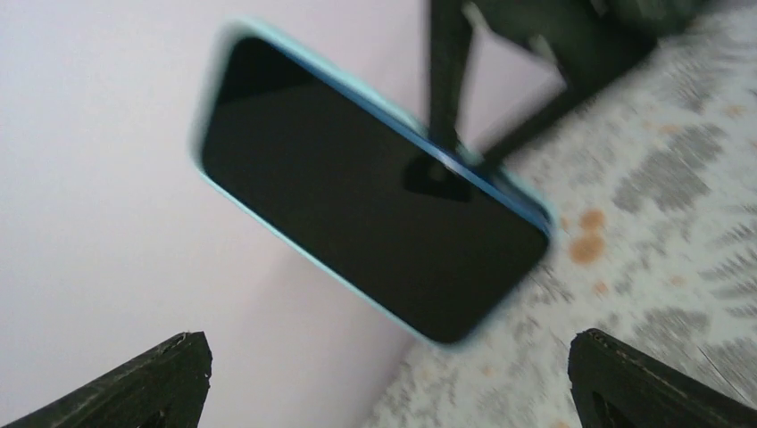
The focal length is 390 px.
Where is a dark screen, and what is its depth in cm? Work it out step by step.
Pixel: (370, 192)
Edges: (217, 83), (511, 290)
Size in pixels = sqrt((511 - 217)^2 + (290 - 83)^2) = 360 px
Physical size: about 14.3 cm
Distance from the camera = focal length * physical size / size in pixels = 390 * 14.3 / 360 = 15.5 cm
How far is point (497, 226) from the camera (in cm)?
13.7
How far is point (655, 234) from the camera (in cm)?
39.2
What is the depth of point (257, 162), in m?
0.164
